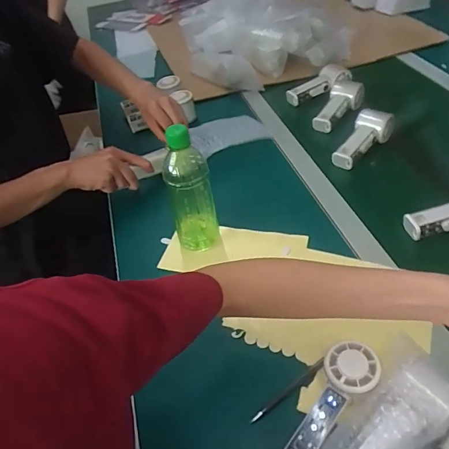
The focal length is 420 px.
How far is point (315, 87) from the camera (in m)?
0.956
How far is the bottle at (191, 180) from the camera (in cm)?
61.0
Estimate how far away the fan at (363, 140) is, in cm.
80.3
